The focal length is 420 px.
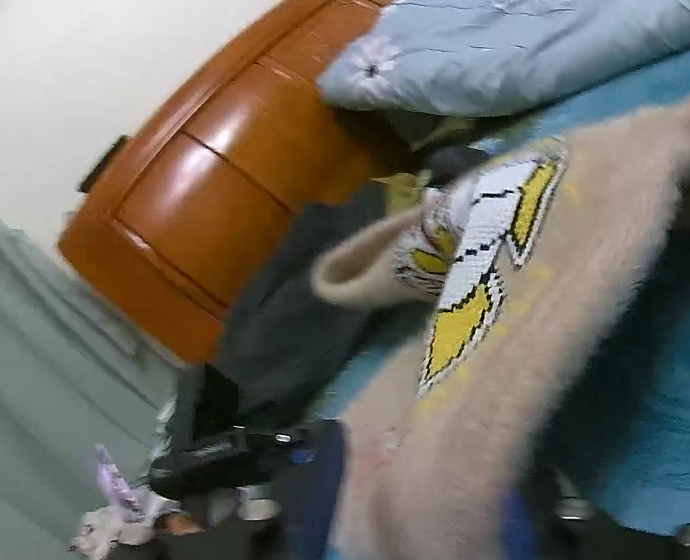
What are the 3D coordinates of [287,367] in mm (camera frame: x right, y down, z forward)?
(-71, 104, 493)

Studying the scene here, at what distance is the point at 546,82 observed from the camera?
0.480 m

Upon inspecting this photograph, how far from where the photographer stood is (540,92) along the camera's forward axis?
1.622 ft

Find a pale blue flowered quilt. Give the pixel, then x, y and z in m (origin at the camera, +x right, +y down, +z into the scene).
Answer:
(549, 26), at (0.282, -0.390, 0.482)

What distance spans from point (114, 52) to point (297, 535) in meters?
1.352

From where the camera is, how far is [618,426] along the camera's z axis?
14.5 centimetres

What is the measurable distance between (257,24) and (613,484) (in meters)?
1.048

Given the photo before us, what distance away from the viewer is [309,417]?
1.384 ft

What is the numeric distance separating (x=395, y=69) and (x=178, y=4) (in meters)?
0.853

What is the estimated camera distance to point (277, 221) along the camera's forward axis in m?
0.839

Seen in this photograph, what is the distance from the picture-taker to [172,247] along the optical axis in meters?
0.786

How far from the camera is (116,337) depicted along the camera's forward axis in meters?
0.948

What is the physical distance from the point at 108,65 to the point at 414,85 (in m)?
0.922

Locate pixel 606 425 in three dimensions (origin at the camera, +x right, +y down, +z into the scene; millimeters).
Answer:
(115, 64, 151)

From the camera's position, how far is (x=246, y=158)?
0.827 m

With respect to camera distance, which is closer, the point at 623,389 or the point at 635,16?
the point at 623,389

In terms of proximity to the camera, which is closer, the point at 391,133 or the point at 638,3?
the point at 638,3

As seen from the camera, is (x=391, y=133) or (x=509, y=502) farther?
(x=391, y=133)
